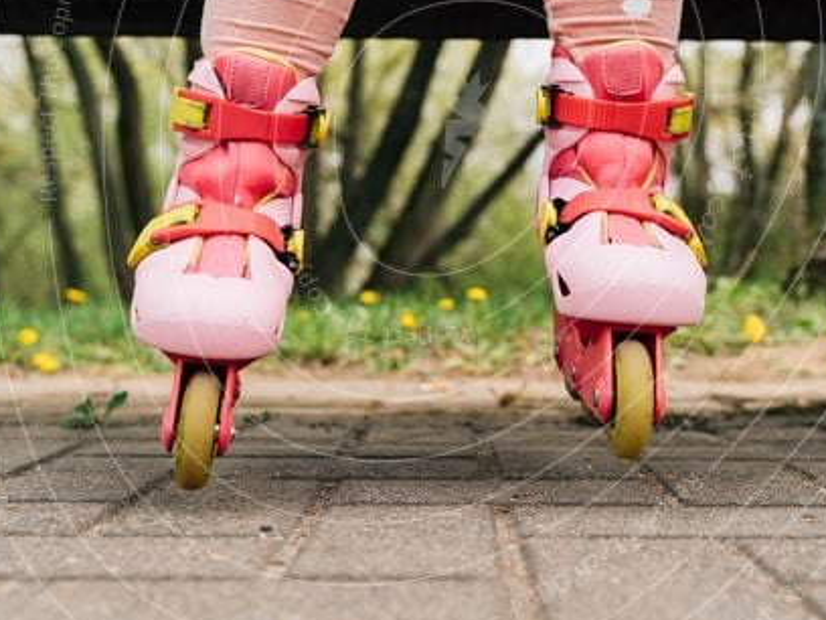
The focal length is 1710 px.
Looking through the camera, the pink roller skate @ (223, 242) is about 106.2 cm away.
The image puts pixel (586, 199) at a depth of 110.2 cm.
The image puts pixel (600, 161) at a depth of 112.1 cm.
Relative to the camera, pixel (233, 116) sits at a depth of 109.2 cm.
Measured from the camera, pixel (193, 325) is 102.4 cm away.
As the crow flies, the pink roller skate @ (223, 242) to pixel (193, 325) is 6.3 cm.
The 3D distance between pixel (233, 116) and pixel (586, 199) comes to 23.2 cm.
